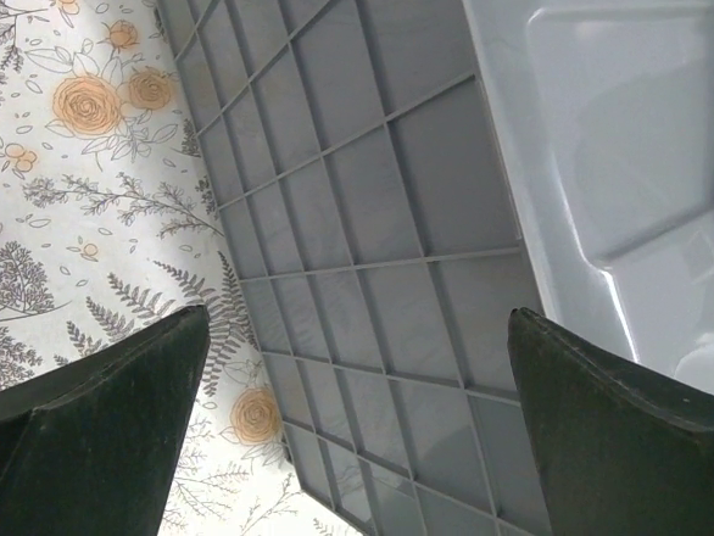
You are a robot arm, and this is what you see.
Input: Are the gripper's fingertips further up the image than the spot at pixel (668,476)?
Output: Yes
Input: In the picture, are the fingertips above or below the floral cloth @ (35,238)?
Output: Below
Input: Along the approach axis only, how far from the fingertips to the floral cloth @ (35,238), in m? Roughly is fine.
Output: 0.12m
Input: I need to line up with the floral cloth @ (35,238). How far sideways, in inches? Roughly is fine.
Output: Left 8in
